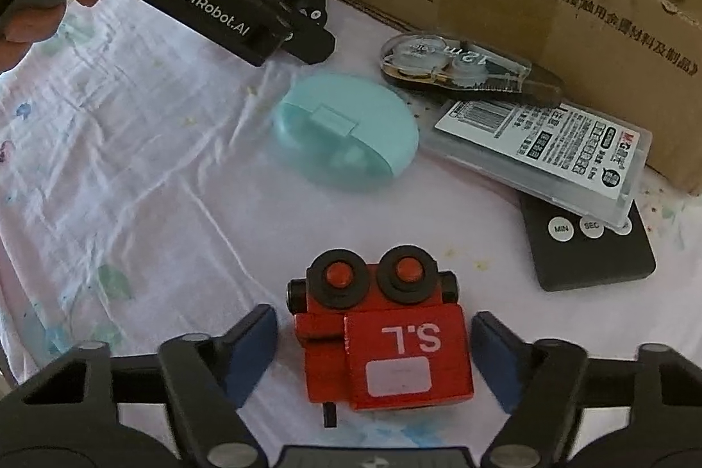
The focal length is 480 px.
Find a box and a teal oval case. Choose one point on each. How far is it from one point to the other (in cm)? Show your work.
Box: at (584, 24), depth ≈ 16.7 cm
Teal oval case: at (343, 133), depth ≈ 17.8 cm
Offset across the image ≈ 10.5 cm
Depth offset = 17.8 − 16.7 = 1.1 cm
Distance = √(offset across the image² + depth offset²) = √(10.5² + 1.1²) = 10.6 cm
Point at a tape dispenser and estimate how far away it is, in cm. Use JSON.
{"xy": [456, 66], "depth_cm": 19.9}
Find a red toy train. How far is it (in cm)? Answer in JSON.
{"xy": [392, 345], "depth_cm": 13.1}
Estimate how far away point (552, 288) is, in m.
0.17
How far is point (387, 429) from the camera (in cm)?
14.5
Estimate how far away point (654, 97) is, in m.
0.17
